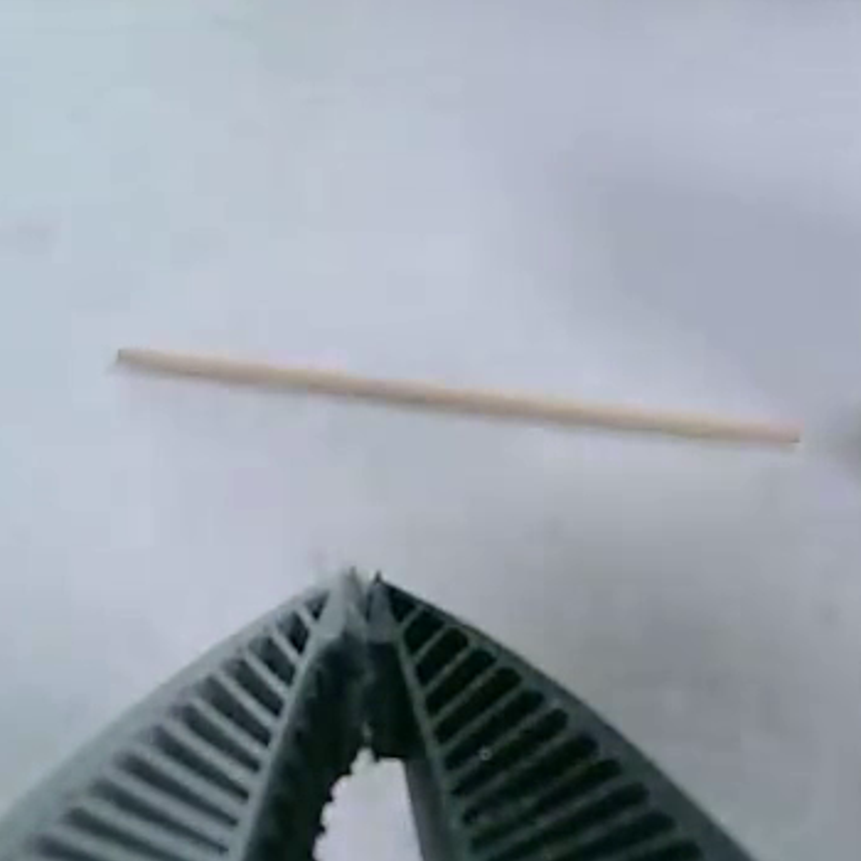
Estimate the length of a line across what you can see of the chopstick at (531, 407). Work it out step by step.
True size ≈ 19.1 cm
Edge pixels: (116, 358), (797, 439)
Apparent size = √((797 − 116)² + (439 − 358)²) = 686 px
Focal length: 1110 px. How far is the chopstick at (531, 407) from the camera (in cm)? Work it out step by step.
Depth = focal length × true size / apparent size = 1110 × 19.1 / 686 = 30.9 cm
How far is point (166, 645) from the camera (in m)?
0.26
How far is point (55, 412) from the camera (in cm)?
31.6
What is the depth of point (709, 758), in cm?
23.1
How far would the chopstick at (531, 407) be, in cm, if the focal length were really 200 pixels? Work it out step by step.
Depth = focal length × true size / apparent size = 200 × 19.1 / 686 = 5.6 cm
